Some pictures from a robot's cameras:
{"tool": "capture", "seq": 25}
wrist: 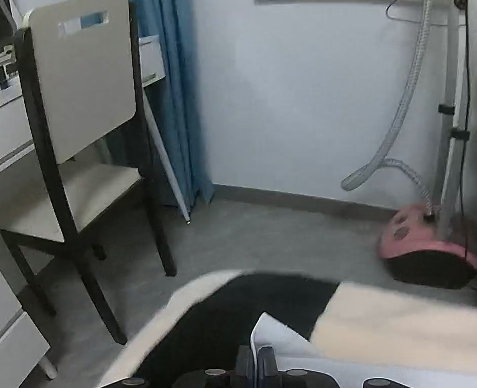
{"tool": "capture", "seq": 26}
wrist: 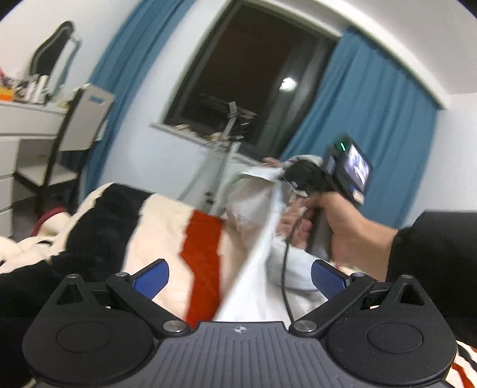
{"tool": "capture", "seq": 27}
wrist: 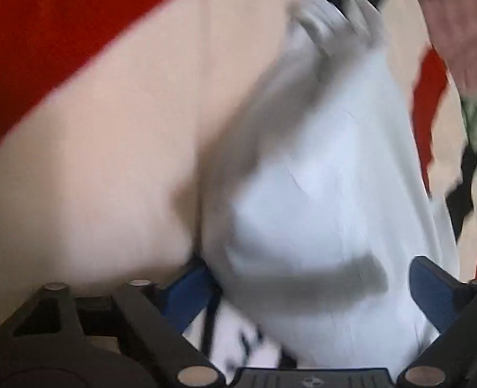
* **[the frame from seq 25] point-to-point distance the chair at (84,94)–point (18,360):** 0.706 m
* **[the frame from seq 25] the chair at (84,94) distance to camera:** 0.824 m
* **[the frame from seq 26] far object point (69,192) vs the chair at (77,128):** point (69,192)
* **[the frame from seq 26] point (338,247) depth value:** 0.264 m
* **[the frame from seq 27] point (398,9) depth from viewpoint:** 0.434 m
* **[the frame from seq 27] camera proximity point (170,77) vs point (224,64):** point (170,77)
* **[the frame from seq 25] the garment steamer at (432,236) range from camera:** 0.954 m
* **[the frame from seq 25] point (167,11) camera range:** 1.170 m
